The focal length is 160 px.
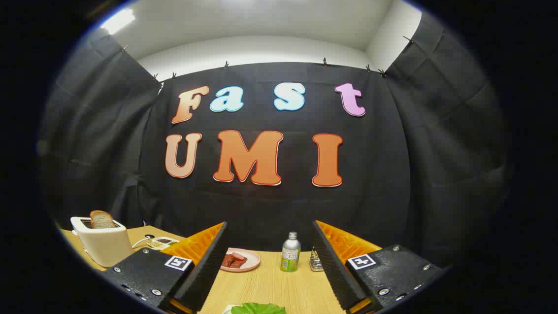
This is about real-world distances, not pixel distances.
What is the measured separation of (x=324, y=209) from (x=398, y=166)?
52.8 centimetres

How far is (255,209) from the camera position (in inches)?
30.38

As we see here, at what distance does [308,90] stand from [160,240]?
124.4 centimetres

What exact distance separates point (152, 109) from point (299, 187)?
1.330 m

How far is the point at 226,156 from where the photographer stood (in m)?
0.848

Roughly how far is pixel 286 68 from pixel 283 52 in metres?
0.742

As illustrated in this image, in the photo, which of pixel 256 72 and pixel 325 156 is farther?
pixel 256 72

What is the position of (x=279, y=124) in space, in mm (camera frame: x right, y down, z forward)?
(6, -202, 873)

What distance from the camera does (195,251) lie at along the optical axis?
0.083m

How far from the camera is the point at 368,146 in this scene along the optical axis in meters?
0.817

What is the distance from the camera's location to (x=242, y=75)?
100.1cm

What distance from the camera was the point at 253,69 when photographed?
1.011 metres

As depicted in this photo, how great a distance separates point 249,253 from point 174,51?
272.0 centimetres

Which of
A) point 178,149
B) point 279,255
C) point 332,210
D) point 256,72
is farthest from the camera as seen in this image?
point 256,72

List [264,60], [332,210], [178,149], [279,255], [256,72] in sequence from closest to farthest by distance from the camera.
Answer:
[279,255] < [332,210] < [178,149] < [256,72] < [264,60]

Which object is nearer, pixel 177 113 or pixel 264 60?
pixel 177 113

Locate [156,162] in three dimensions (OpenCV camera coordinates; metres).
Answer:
(-0.856, 0.043, 0.895)

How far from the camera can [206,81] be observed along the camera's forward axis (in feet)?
3.367

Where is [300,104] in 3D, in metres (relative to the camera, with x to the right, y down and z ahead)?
(0.126, -0.354, 0.898)

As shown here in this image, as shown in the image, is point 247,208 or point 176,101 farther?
point 176,101

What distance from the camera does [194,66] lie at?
1267 millimetres

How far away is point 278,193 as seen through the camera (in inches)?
30.92

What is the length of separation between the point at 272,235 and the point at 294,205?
0.219m
